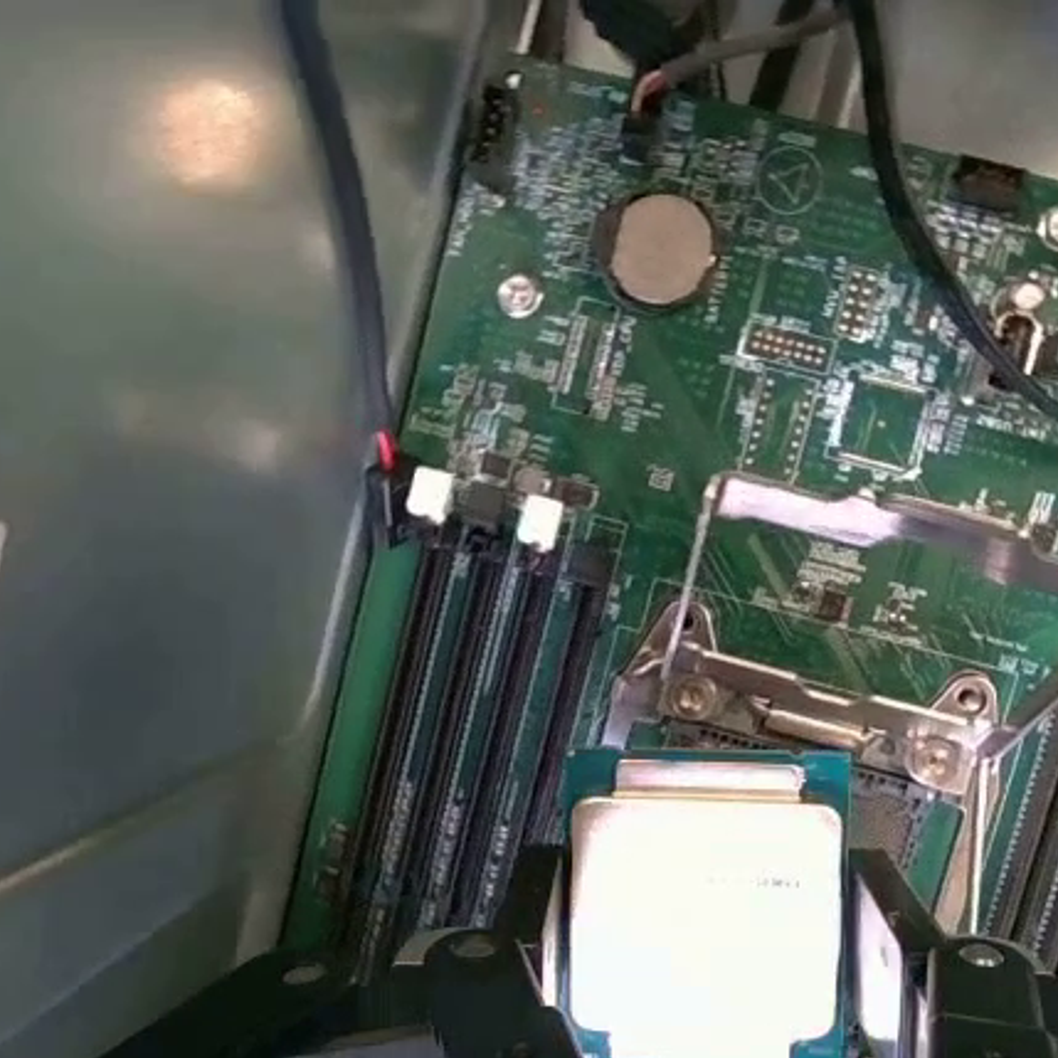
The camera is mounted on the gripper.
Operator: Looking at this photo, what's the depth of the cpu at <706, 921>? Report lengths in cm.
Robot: 14
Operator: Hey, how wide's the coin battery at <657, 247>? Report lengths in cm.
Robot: 2
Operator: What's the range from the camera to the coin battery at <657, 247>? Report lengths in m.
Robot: 0.18
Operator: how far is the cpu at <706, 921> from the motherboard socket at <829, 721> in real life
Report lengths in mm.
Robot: 55
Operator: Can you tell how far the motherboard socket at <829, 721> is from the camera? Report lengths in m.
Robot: 0.18
